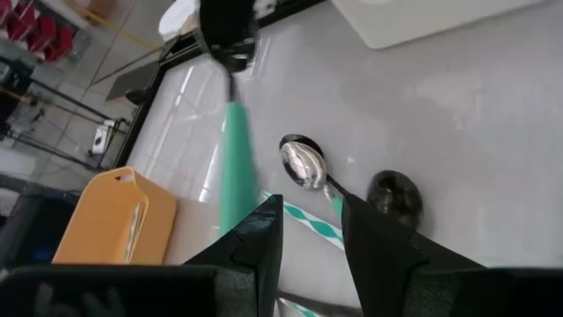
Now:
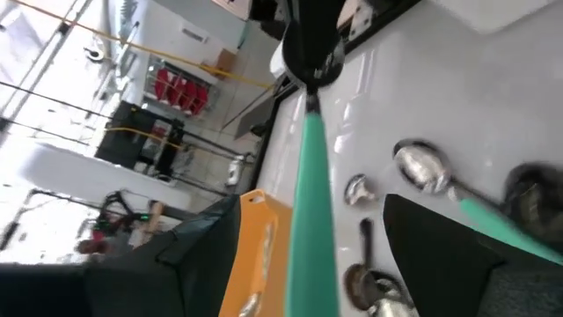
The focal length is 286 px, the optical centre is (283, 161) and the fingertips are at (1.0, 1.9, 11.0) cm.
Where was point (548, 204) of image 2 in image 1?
[396, 207]
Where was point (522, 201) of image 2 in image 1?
[379, 202]
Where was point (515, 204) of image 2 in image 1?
[375, 204]
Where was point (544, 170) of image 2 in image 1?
[397, 177]
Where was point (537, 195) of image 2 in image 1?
[389, 198]
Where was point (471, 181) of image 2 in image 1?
[342, 181]
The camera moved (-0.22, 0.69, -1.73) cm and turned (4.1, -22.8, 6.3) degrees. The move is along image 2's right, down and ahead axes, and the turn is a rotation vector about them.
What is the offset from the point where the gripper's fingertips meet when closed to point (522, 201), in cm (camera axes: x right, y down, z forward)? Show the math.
In image 1: (379, 202)
Lens distortion: small, but the shift is too small to rely on once the turn is undone
Depth by eye ~ 19.5 cm
Right of the camera ~ 16.5 cm
Down from the camera ~ 2.8 cm
From the fingertips = (right, down, depth) - fingertips = (16.5, 2.8, 19.5) - (1.0, 1.9, 11.0) = (15.5, 0.9, 8.5) cm
Between the fingers? no
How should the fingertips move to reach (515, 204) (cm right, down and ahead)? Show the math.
In image 1: (375, 204)
Lens distortion: small, but the shift is too small to rely on once the turn is undone
Depth by eye ~ 19.8 cm
Right of the camera ~ 16.3 cm
Down from the camera ~ 3.1 cm
From the fingertips = (right, down, depth) - fingertips = (16.3, 3.1, 19.8) - (1.0, 1.9, 11.0) = (15.3, 1.2, 8.8) cm
Between the fingers? no
